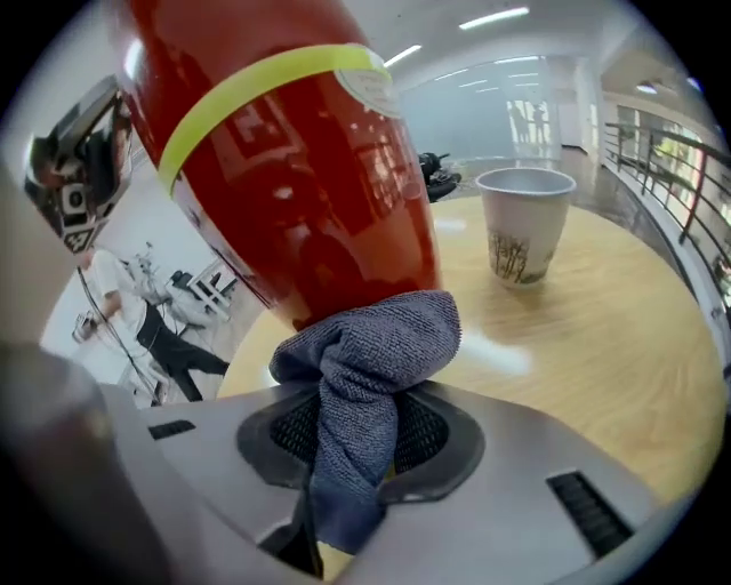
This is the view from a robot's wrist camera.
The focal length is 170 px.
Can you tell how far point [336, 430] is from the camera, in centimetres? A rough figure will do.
7 centimetres or so.

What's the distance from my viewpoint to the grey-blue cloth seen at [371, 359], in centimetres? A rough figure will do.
Looks like 7 centimetres.

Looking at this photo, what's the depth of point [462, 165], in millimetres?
The depth is 2304 millimetres.

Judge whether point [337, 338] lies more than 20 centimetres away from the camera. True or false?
false

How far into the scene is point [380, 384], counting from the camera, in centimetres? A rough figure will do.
Around 7 centimetres.

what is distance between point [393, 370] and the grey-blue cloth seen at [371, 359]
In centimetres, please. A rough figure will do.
I get 1 centimetre.

